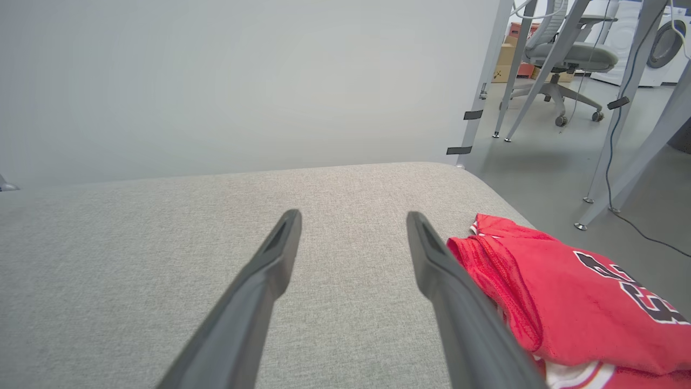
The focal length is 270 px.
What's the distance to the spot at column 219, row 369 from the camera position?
0.053 m

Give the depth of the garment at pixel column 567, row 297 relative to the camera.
0.209 m

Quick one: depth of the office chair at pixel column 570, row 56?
1.562 m

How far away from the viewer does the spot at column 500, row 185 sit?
1.390 m

